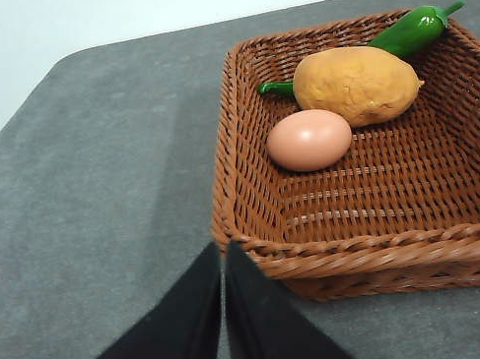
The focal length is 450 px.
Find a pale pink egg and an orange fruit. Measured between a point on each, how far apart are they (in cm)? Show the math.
Pale pink egg: at (309, 140), depth ≈ 30.1 cm
Orange fruit: at (357, 85), depth ≈ 32.4 cm
Difference in the image plane ≈ 5.6 cm
Depth difference = 32.4 − 30.1 = 2.3 cm
Straight-line distance = √(difference in the image plane² + depth difference²) = √(5.6² + 2.3²) = 6.1 cm
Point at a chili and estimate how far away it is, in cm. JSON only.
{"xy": [408, 31], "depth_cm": 36.7}
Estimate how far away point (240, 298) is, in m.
0.091
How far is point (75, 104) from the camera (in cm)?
54.6
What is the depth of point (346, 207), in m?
0.288
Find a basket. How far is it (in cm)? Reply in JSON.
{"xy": [363, 255], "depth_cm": 18.9}
